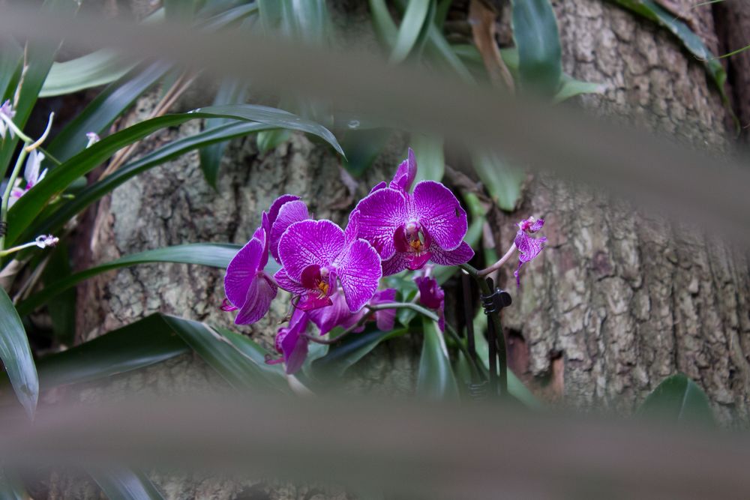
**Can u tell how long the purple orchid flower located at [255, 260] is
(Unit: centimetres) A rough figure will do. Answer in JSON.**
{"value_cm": 10}

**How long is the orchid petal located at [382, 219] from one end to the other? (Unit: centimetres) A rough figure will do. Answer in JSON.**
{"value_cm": 5}

